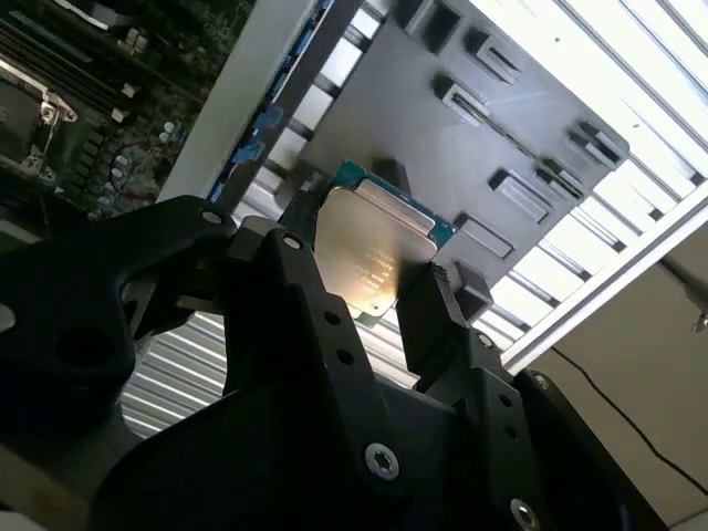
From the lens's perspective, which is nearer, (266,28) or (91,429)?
(91,429)

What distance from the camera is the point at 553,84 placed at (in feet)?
1.066

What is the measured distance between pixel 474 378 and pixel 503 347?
1.321ft

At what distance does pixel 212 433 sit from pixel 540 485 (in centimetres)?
5.6

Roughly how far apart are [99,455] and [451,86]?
0.306 meters

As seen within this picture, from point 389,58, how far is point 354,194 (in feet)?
0.730

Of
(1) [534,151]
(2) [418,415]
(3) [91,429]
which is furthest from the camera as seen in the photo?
(1) [534,151]

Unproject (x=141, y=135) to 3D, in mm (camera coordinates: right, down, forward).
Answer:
(-159, -97, 327)

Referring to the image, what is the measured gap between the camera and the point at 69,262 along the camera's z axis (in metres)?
0.073

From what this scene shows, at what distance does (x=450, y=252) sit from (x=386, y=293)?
0.853ft

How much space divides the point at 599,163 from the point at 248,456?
1.239ft

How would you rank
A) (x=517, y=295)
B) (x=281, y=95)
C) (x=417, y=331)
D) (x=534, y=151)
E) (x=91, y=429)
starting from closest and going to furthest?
(x=91, y=429) → (x=417, y=331) → (x=281, y=95) → (x=534, y=151) → (x=517, y=295)

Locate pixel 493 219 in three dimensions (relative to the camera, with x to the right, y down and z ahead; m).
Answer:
(0.123, -0.040, 0.382)

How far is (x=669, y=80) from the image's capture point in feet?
1.085

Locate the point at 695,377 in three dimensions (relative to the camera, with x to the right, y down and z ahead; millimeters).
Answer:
(1249, 413, 1580)

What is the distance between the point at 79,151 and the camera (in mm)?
333

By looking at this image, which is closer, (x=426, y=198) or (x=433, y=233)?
(x=433, y=233)

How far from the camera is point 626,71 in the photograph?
0.328 meters

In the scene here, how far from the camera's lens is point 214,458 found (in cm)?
6.0

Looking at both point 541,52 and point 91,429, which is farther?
point 541,52

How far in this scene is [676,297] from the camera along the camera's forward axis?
1396 millimetres

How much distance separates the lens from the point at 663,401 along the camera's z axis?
164.4 cm

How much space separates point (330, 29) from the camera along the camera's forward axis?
0.990ft
